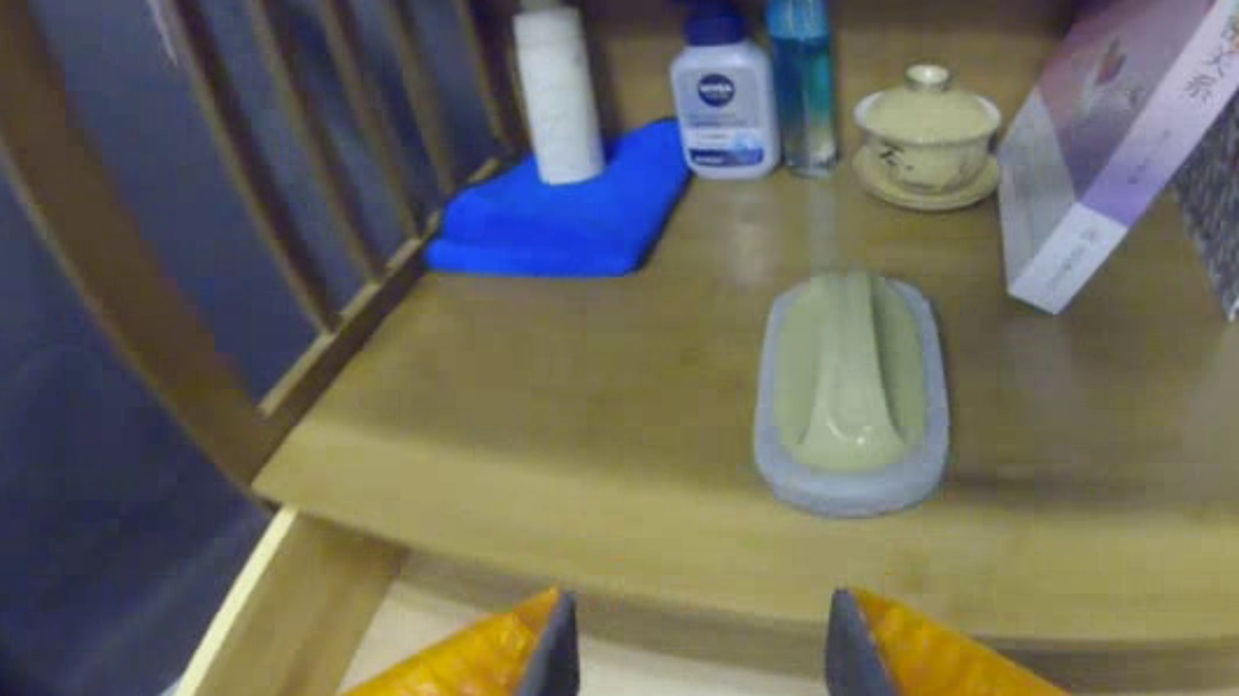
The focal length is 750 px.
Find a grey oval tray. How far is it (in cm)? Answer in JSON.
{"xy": [851, 389], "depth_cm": 25.6}
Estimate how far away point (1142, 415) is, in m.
0.28
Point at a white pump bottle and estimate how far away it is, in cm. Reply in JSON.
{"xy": [553, 64], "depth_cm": 43.3}
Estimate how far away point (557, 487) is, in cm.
29.0
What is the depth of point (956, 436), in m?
0.29
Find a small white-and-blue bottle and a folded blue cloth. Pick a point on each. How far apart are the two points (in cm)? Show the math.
Small white-and-blue bottle: pixel (720, 91), depth ≈ 43.1 cm
Folded blue cloth: pixel (560, 215), depth ≈ 42.2 cm
Difference across the image ≈ 12.6 cm
Depth difference = 43.1 - 42.2 = 0.9 cm
Straight-line distance = √(difference across the image² + depth difference²) = √(12.6² + 0.9²) = 12.6 cm
